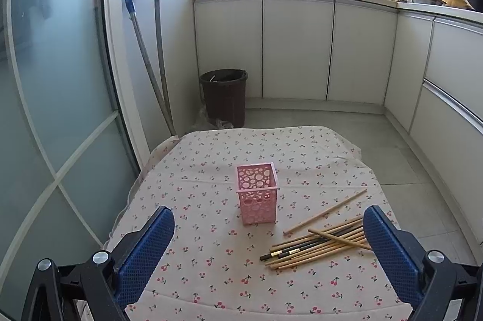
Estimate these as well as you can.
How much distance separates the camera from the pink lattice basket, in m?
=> 0.473 metres
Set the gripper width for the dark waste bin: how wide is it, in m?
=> 0.215 metres
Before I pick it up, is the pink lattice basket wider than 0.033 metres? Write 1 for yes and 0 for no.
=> 1
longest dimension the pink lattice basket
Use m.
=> 0.119 metres
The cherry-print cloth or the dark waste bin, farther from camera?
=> the dark waste bin
